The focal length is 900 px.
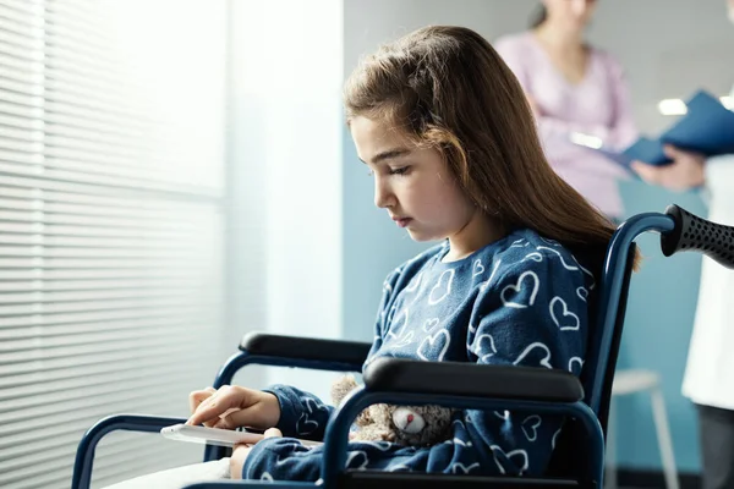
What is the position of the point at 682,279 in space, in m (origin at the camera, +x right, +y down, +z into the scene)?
(1.02, 0.11, 2.91)

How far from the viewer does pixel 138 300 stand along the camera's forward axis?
2.19 metres

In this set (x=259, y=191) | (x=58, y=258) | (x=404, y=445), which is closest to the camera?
(x=404, y=445)

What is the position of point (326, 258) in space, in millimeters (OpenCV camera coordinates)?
(-133, 46, 2928)

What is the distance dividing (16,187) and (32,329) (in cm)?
29

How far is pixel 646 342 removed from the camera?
2.95m

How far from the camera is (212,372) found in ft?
8.39

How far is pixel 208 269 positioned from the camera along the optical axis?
258cm

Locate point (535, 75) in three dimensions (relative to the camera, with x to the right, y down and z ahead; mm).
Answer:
(559, -563, 2990)

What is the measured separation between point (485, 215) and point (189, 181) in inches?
54.6

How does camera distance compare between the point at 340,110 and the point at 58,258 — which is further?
the point at 340,110

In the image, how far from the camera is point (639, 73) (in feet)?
9.70

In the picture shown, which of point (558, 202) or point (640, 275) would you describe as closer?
point (558, 202)

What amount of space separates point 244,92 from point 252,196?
319 mm

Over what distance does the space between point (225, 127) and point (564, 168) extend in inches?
43.4

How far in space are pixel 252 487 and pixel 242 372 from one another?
1873 mm

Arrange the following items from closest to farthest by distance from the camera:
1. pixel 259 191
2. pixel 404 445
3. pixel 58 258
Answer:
1. pixel 404 445
2. pixel 58 258
3. pixel 259 191

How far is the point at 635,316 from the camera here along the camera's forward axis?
297cm

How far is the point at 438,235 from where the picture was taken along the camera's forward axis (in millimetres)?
1232

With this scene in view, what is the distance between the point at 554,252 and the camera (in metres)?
1.09

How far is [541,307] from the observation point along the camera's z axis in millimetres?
1029

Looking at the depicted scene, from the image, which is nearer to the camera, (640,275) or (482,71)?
(482,71)

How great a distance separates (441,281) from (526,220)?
0.51 ft
